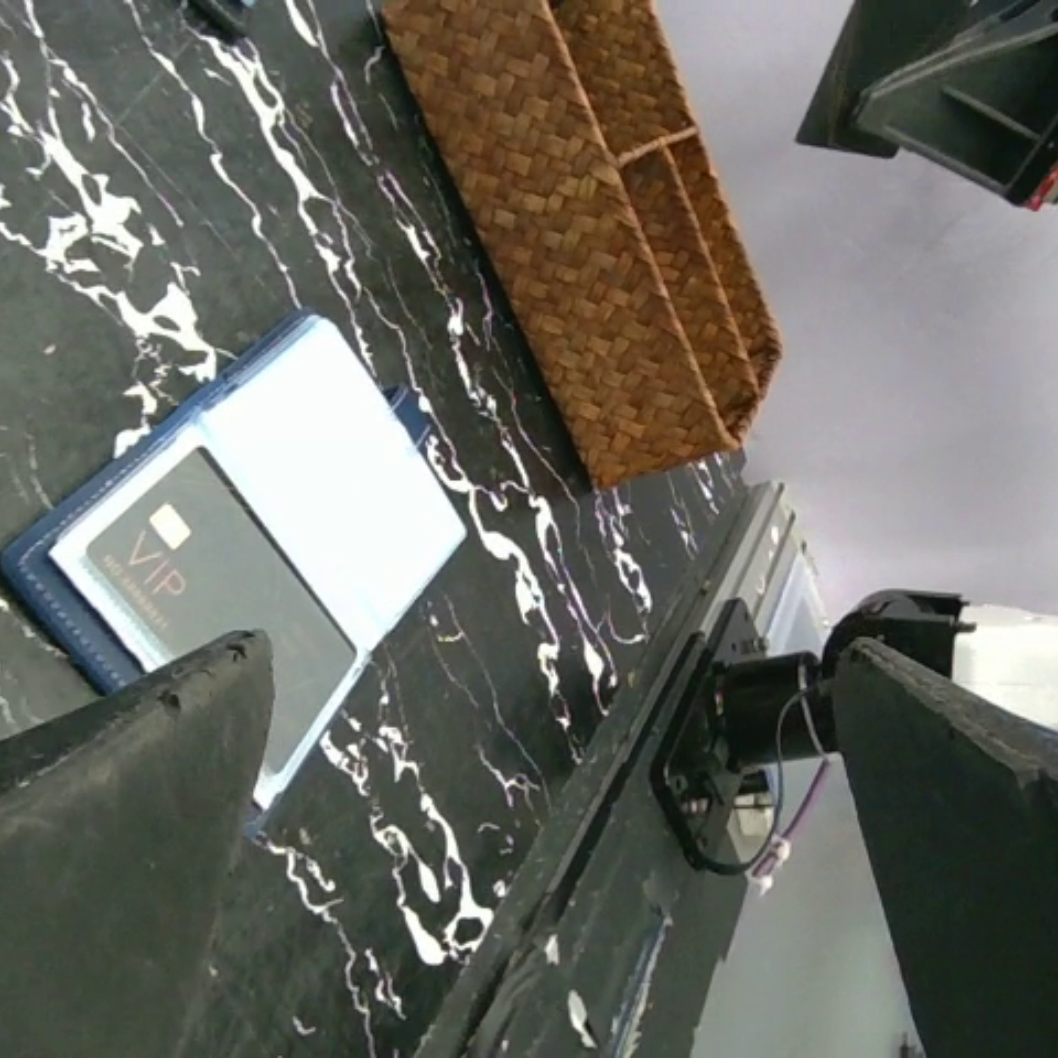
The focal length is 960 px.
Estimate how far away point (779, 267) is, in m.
0.730
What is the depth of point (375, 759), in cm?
32.5
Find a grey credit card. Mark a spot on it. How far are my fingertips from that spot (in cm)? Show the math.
Where the fingertips would meet: at (549, 652), depth: about 14.9 cm
Grey credit card: at (188, 560), depth: about 26.5 cm
Forward = object depth - fingertip depth = 26.5 - 14.9 = 11.6 cm
Right of the fingertips: about -10.3 cm
Down from the fingertips: about -1.1 cm
Total distance = sqrt(forward^2 + right^2 + down^2) = sqrt(11.6^2 + (-10.3)^2 + (-1.1)^2) = 15.6 cm
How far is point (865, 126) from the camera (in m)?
0.353
